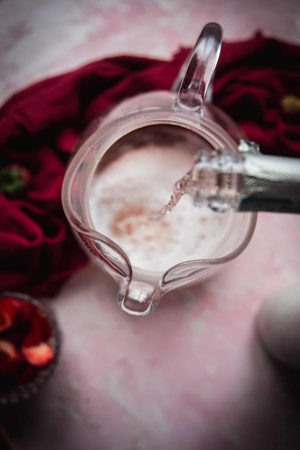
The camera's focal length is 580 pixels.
Operator: How far away does the pitcher handle located at (x=199, y=69) sit from the point where this was shot, in cm? No need to be exact. Leave out the unit.
Robot: 30
Operator: Is it the case that the pitcher spout located at (x=139, y=297) is closer to the camera than the glass pitcher located at (x=147, y=181)?
Robot: yes
Operator: What's the z-distance of the spot at pixel (x=281, y=246) from the camera, in cm? No need to be exact. Leave out the unit.
Robot: 43
Operator: Could you check if the spot at pixel (x=245, y=262) is closer to the camera than 20 centimetres?
Robot: no
